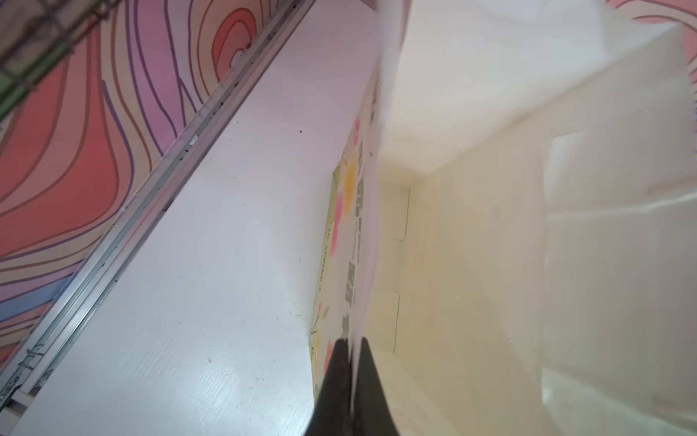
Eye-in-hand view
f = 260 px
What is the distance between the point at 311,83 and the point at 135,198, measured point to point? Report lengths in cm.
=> Approximately 27.8 cm.
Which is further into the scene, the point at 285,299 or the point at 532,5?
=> My answer is the point at 285,299.
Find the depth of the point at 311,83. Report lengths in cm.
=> The depth is 35.6 cm.
